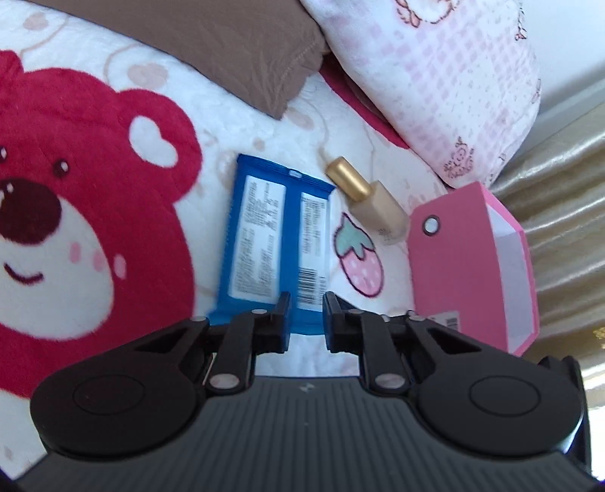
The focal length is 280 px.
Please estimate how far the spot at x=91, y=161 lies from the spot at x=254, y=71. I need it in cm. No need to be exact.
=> 15 cm
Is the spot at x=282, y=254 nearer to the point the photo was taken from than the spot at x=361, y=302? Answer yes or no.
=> Yes
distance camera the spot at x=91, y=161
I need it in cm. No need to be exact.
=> 13 cm
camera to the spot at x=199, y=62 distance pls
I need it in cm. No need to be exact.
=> 19 cm
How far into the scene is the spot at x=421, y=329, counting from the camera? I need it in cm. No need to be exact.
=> 8 cm
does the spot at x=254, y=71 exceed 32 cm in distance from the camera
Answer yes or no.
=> No
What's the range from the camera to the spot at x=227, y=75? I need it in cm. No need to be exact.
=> 21 cm
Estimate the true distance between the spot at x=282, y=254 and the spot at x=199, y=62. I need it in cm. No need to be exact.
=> 17 cm
